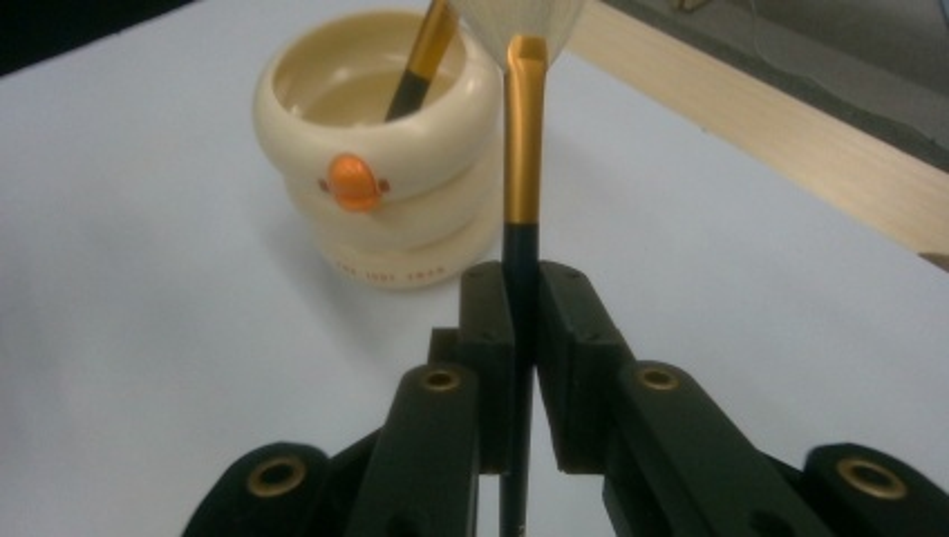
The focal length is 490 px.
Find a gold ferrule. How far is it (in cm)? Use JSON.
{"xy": [524, 77], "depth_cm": 8.3}
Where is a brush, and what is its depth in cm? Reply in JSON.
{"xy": [522, 27], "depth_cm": 8.3}
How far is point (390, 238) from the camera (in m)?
0.209
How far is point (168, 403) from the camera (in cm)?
22.4
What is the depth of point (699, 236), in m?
0.260
